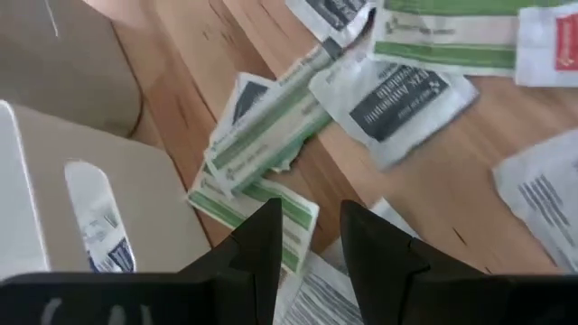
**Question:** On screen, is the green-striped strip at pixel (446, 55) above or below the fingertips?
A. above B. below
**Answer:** A. above

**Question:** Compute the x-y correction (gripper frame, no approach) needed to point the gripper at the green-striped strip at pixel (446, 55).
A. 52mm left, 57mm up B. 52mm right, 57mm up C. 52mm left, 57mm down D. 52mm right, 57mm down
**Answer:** B. 52mm right, 57mm up

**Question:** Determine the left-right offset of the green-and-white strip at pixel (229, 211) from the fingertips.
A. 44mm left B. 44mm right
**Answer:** A. 44mm left

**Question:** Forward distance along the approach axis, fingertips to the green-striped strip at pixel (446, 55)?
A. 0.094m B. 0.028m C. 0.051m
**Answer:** B. 0.028m

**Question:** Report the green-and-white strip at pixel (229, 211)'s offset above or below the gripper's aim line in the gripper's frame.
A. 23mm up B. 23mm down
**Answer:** B. 23mm down

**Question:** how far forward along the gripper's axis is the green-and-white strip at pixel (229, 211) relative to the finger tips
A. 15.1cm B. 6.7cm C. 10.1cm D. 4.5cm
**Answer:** D. 4.5cm

